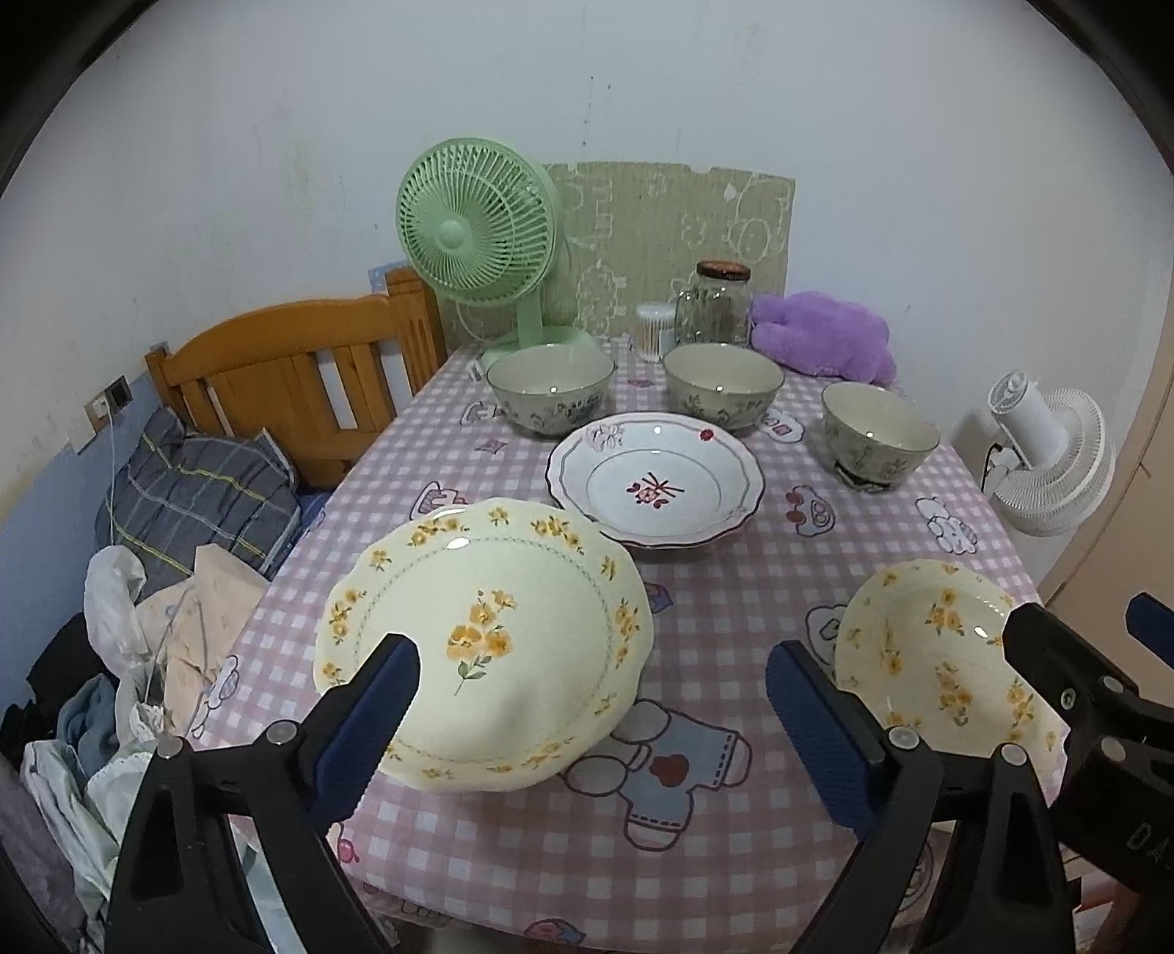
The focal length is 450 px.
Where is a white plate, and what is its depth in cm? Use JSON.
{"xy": [658, 478], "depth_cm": 39.9}
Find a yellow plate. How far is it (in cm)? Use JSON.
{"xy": [919, 647], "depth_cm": 24.7}
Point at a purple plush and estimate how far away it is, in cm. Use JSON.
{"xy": [821, 336], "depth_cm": 53.6}
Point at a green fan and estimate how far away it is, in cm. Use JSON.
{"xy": [475, 207], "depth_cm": 37.6}
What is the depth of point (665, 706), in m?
0.25
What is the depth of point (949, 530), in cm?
34.0
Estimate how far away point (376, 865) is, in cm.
17.0
